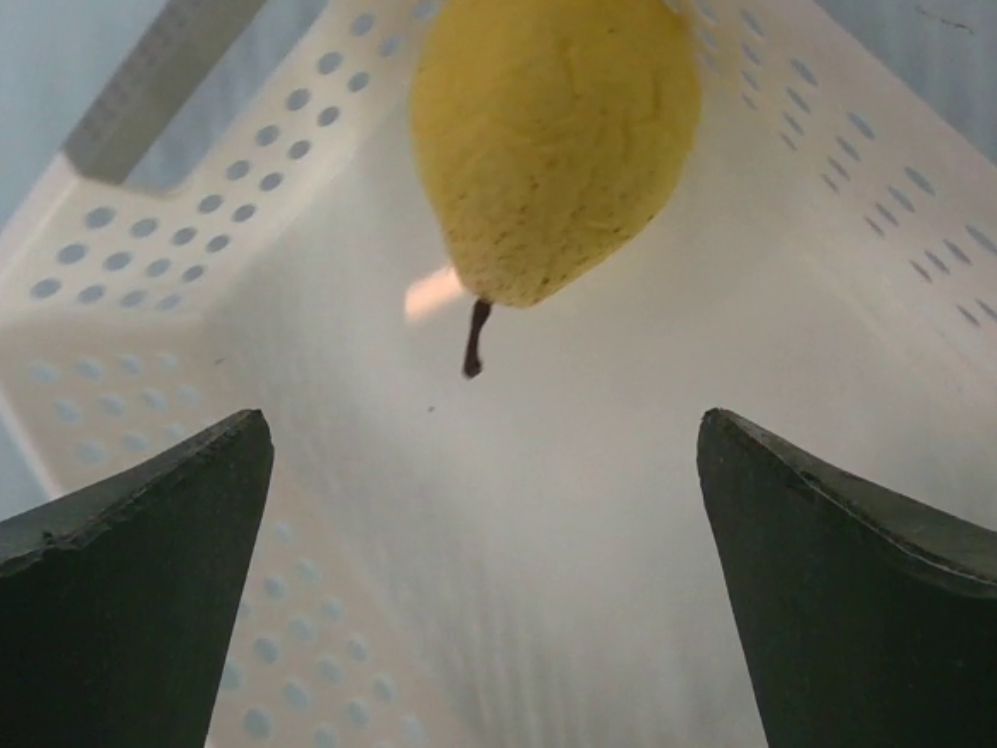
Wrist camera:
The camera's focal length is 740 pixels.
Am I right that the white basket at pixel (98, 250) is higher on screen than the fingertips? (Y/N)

Y.

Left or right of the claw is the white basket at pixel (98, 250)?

left

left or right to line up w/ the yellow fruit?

right

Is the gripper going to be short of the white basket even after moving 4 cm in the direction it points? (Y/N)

Y.

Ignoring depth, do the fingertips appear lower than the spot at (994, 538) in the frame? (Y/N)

N.

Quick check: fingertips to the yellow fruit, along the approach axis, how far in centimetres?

6.2

